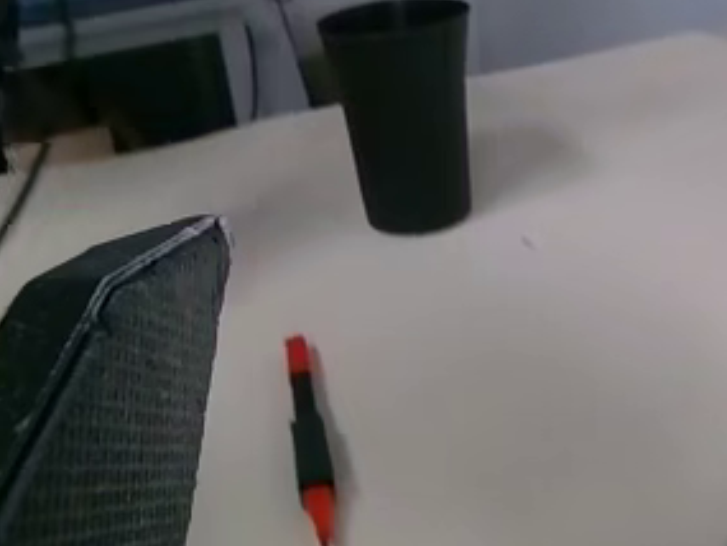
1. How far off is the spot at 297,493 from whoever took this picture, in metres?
0.37
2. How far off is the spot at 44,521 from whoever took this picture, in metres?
0.07
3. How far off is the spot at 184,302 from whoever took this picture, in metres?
0.09
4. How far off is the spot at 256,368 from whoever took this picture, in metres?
0.45
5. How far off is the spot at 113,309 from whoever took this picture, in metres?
0.08
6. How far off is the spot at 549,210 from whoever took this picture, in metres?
0.55
